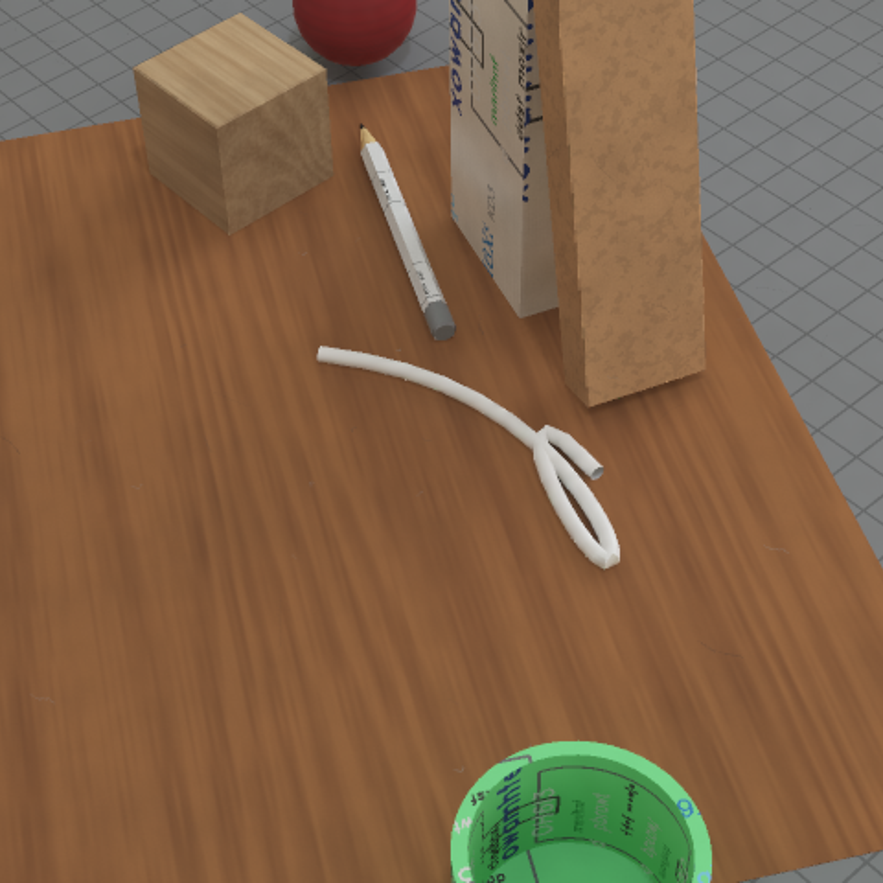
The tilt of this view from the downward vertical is 43 degrees.
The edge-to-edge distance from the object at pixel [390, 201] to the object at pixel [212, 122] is 0.5 inches.
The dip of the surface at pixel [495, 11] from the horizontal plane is 90 degrees.
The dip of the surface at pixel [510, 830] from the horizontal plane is 89 degrees.
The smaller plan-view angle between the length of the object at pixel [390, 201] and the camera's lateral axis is 75 degrees.
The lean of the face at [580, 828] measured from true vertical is 1 degree.
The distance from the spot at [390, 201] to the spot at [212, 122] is 3.3 inches.
